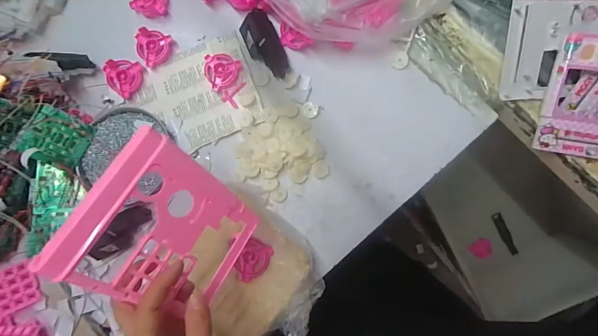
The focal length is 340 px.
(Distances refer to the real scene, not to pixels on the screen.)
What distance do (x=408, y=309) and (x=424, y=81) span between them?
0.495 m

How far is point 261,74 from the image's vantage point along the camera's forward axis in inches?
19.31

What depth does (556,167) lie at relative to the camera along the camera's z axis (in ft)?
1.506

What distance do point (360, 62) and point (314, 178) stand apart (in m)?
0.181

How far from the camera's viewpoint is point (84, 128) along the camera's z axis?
0.476 m

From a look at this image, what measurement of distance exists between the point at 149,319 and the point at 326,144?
298 mm

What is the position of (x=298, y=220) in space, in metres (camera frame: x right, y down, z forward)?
(0.000, 0.072, 0.468)

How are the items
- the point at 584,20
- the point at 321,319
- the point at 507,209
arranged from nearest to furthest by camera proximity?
the point at 584,20
the point at 321,319
the point at 507,209

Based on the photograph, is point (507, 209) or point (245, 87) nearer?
point (245, 87)

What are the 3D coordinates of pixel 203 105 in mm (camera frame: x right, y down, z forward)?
(-141, -92, 499)

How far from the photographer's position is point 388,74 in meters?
0.480

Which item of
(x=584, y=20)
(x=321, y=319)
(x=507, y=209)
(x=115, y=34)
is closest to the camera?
(x=584, y=20)

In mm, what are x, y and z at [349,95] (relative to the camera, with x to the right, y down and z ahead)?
(73, -103, 485)

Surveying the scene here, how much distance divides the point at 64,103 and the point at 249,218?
0.334 m

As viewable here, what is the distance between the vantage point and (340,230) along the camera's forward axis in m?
0.458

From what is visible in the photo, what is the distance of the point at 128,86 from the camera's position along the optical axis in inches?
19.62

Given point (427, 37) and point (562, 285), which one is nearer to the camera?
point (427, 37)

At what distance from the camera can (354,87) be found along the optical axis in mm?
486

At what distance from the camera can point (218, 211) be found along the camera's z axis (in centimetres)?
33.8

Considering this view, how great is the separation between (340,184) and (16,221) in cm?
45.1

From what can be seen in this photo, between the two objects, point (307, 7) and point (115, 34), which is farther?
point (115, 34)

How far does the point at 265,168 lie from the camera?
1.546ft

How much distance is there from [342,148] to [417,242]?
2.433ft
